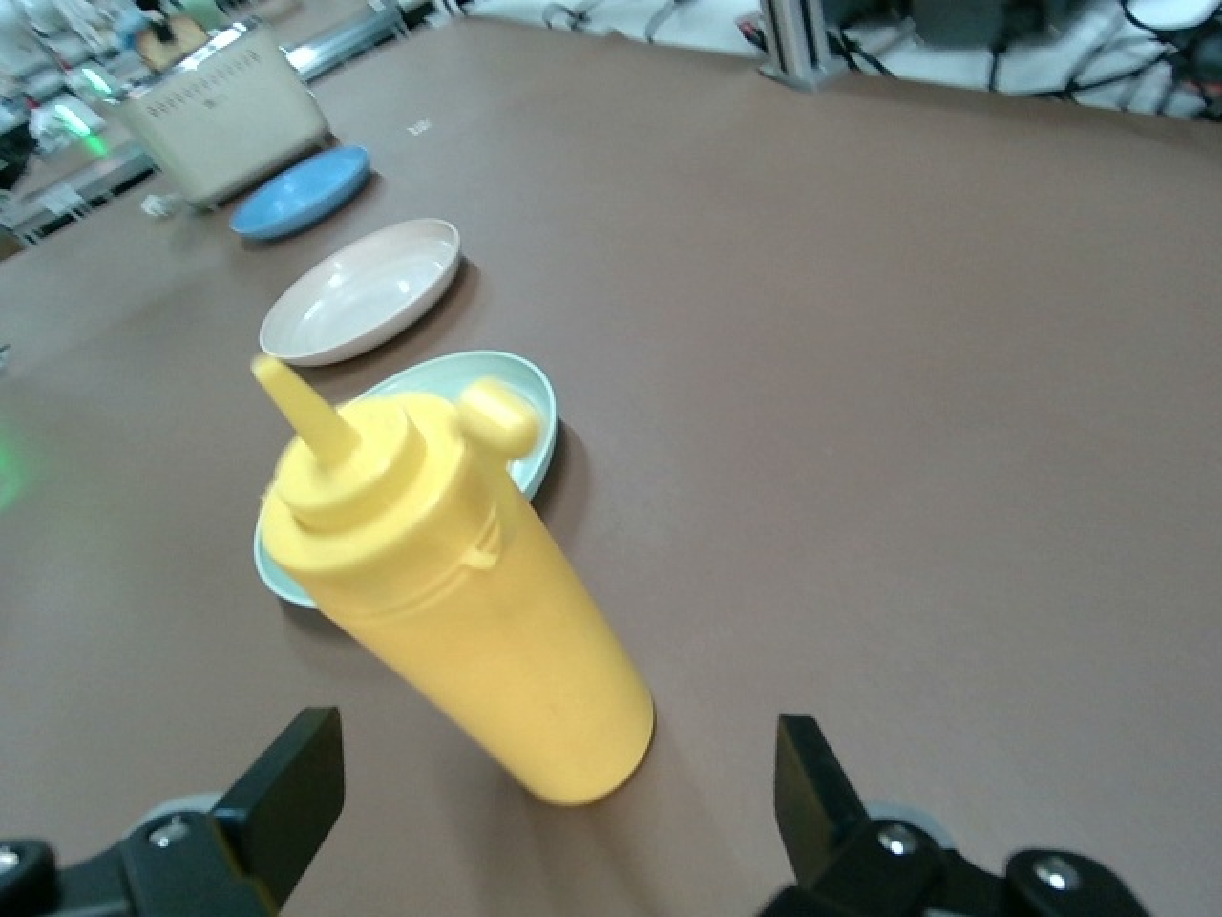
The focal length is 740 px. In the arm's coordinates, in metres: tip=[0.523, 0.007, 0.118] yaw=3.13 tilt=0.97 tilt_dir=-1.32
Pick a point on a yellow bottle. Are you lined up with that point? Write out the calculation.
Yellow bottle: pixel (396, 516)
Going straight down, the gripper lands at: (713, 891)
Error right in the image ≈ -0.030 m
Error up in the image ≈ 0.043 m
Image right, in the arm's axes = (cos(yaw), sin(yaw)) = (cos(3.13), sin(3.13)) = (-1.000, 0.012)
Image up, in the arm's axes = (-sin(yaw), cos(yaw)) = (-0.012, -1.000)
Move = error right · image right + error up · image up = -0.030 · (-1.000, 0.012) + 0.043 · (-0.012, -1.000) = (0.029, -0.043) m
Target = tip + move = (0.523, 0.007) + (0.029, -0.043) = (0.552, -0.036) m
Distance to move = √(0.029² + (-0.043)²) = 0.052 m
Lined up (within 0.02 m)? 0.052 ≥ 0.02, so no
